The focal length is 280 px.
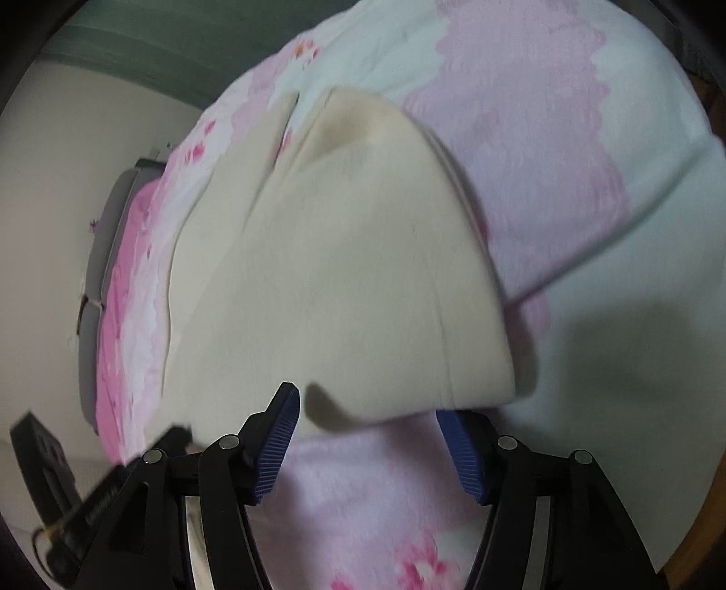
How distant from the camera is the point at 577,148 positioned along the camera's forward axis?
0.229ft

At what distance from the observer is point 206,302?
16.6 centimetres

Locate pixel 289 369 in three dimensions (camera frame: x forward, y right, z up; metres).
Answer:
(0.126, -0.036, -0.027)

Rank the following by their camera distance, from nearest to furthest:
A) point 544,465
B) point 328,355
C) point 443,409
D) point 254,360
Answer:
1. point 544,465
2. point 443,409
3. point 328,355
4. point 254,360

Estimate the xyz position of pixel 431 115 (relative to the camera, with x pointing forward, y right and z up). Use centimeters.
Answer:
(11.3, 3.3, 9.9)

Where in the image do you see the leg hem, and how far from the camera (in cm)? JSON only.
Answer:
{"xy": [409, 400], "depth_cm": 9.9}

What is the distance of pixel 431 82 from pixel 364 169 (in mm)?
75

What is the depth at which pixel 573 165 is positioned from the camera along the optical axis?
0.235ft

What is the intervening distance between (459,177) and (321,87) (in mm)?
172

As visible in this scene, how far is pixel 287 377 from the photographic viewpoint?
0.13 metres

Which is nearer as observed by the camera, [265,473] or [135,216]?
[265,473]

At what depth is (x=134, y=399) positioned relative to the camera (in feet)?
1.25

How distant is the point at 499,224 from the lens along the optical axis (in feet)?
0.29

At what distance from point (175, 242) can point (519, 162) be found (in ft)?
1.39

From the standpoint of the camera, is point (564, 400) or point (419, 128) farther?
point (419, 128)

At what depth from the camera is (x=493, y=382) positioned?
0.09 meters

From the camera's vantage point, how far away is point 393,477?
0.349 ft

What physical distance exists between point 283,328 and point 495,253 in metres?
0.10
